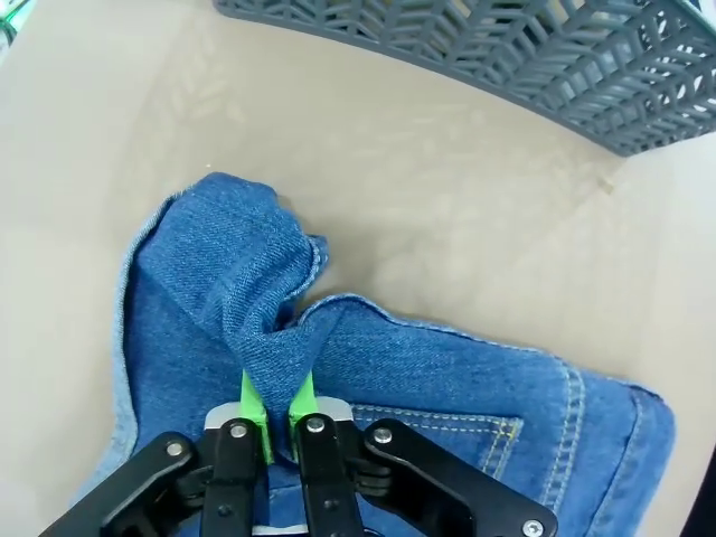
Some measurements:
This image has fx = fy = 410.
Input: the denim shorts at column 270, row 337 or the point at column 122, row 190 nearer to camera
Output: The denim shorts at column 270, row 337.
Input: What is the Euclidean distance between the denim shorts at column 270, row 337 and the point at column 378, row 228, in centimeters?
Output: About 9.8cm.
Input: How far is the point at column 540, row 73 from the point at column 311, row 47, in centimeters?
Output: About 12.4cm.
